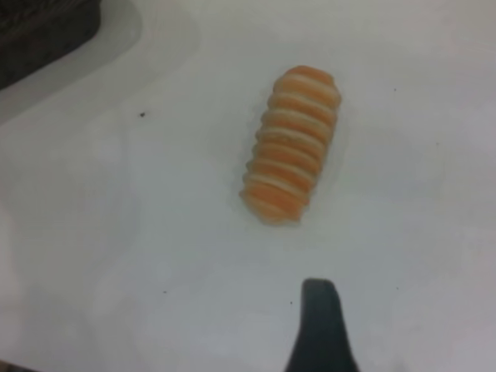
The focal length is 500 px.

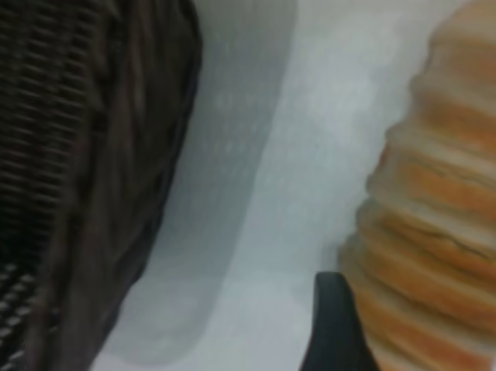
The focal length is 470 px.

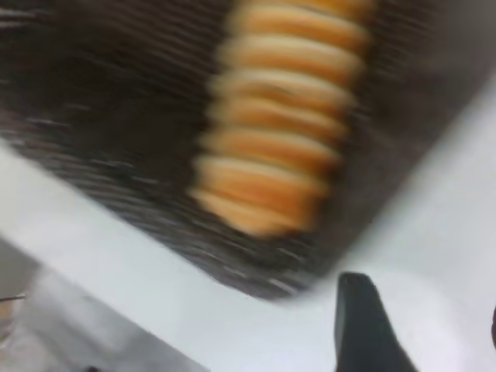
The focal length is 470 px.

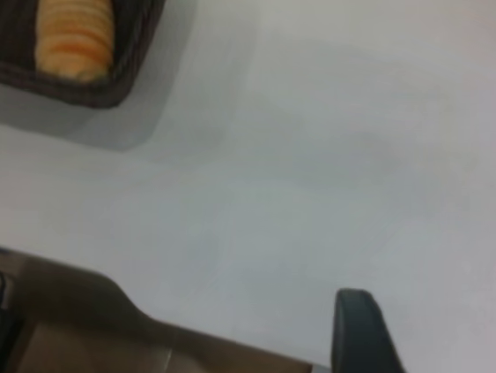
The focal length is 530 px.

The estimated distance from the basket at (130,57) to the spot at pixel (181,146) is 101 mm.
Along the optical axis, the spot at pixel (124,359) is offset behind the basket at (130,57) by 780 mm.
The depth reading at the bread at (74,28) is 436 mm.
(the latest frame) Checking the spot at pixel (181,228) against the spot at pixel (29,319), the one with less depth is the spot at pixel (181,228).
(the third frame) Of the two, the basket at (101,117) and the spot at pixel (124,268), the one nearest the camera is the basket at (101,117).
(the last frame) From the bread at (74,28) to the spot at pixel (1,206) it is 166 mm.
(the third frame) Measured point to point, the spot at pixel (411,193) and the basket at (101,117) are 185 mm apart.
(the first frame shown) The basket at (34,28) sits 450 mm from the camera.
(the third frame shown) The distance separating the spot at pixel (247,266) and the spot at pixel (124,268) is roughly 150 mm.
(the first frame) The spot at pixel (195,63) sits 503 mm from the camera.
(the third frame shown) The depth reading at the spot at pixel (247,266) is 222 mm.
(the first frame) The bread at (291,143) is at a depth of 419 mm.
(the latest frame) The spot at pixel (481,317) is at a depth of 447 mm.
